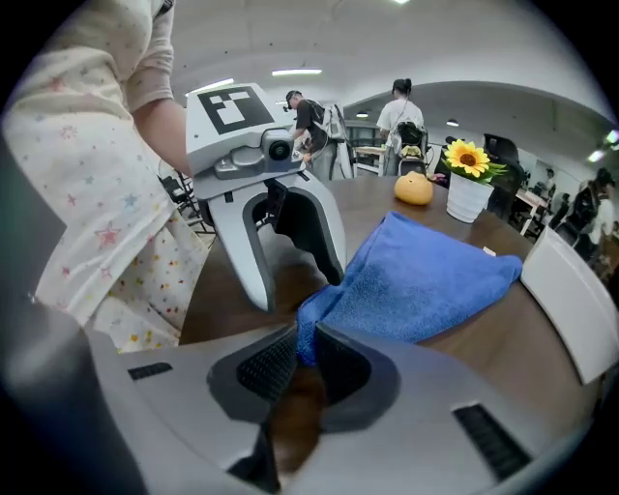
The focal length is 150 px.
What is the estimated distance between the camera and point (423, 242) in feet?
0.638

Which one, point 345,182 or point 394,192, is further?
point 345,182

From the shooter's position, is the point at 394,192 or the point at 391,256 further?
the point at 394,192

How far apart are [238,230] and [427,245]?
0.249 m

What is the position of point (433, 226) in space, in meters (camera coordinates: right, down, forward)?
(0.249, -0.050, 0.238)

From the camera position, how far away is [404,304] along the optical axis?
128mm

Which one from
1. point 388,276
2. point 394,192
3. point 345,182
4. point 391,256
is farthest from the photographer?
point 345,182

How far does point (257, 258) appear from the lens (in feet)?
0.315

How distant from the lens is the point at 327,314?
0.429ft

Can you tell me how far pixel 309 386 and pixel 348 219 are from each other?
0.259 m

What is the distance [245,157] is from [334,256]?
109 millimetres

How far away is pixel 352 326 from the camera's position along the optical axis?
0.129 meters

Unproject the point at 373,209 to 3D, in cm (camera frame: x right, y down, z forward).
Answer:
(14.5, -9.5, 30.5)

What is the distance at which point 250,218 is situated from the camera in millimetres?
103

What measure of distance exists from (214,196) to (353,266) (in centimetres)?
16.0

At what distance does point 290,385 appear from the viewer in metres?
0.090

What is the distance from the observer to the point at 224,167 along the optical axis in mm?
97

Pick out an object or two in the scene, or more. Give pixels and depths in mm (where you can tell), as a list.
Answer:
- sunflower (471, 198)
- blue cloth (426, 276): 148 mm
